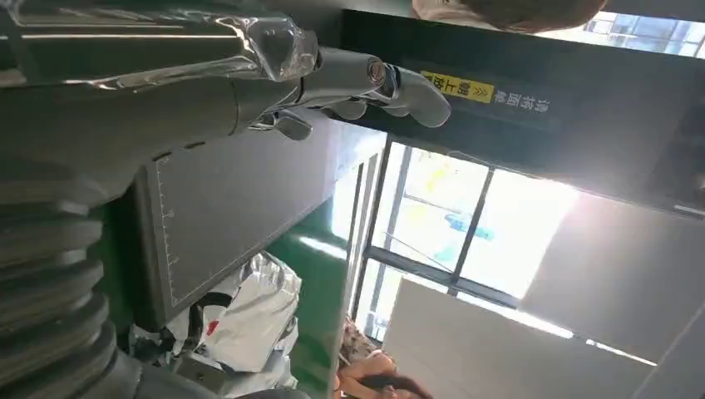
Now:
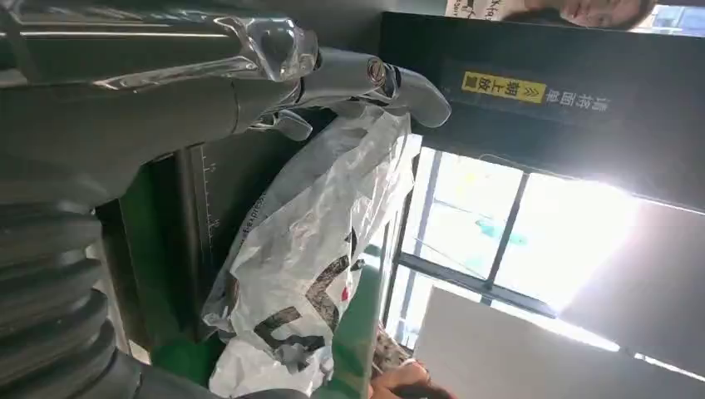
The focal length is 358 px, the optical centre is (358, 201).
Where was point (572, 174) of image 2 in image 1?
[520, 171]
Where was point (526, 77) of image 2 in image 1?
[477, 78]
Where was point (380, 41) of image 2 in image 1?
[342, 38]
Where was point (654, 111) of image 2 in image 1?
[591, 115]
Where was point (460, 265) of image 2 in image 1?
[428, 259]
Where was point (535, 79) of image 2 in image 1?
[485, 80]
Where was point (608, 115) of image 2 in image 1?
[551, 117]
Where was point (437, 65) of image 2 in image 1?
[397, 63]
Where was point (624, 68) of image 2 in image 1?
[566, 74]
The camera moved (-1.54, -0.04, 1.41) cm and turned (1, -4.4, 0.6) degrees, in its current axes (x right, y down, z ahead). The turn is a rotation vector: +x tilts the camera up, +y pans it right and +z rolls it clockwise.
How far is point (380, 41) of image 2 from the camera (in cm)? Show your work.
Same point in image 1: (342, 38)
Lens distortion: small
With the camera's turn undone = (342, 38) rotated by (-1, 4.4, -0.6) degrees = (368, 46)
Disparity in x = 368 - 380 = -12 px
Pixels from centre = 368 - 358 = 10 px
Depth = (focal length * move right - pixels from centre * move ahead) / disparity = (358 * (-1.54) - 10 * 1.41) / (-12) = (-551.32 - 14.1) / (-12) = -565.42 / (-12) = 47.1 cm
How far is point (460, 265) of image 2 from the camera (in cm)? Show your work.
Same point in image 1: (428, 259)
Lens distortion: small
With the camera's turn undone = (428, 259) rotated by (-1, 4.4, -0.6) degrees = (458, 266)
Disparity in x = 458 - 460 = -2 px, too small to triangulate
Depth by eye ≈ 347.4 cm
